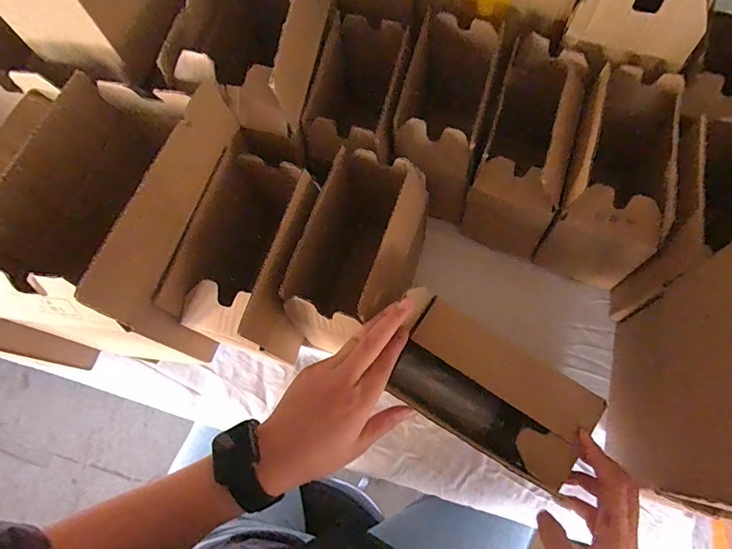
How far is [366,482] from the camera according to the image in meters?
0.935

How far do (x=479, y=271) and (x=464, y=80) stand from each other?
0.804 feet

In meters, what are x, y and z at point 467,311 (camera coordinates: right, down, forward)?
(0.133, 0.049, 0.556)

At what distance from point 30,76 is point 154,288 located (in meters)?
0.241

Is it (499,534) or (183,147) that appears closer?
(183,147)

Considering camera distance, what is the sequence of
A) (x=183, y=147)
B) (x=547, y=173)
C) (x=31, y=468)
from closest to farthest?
(x=183, y=147)
(x=547, y=173)
(x=31, y=468)

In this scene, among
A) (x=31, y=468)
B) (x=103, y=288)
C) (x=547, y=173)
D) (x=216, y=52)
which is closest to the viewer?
(x=103, y=288)

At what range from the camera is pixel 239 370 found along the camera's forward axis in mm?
516

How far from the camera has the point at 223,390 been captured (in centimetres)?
51.2

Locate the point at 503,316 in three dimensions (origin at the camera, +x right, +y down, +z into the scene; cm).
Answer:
(17.6, 5.4, 53.8)

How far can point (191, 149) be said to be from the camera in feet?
1.265

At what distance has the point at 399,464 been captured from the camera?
0.476 m

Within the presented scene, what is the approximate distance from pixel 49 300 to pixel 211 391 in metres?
0.223

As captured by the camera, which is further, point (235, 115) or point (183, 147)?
point (235, 115)

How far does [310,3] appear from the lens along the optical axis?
45.7 cm

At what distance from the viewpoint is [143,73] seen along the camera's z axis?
1.523 feet

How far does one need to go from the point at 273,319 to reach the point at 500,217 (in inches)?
11.08

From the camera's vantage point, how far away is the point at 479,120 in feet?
1.423

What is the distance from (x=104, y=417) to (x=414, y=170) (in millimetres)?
1127

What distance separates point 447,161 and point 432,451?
32.4 centimetres

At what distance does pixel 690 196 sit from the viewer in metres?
0.393

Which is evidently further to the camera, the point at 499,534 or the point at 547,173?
the point at 499,534

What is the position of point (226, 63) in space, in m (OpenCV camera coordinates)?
(-0.187, -0.283, 0.565)
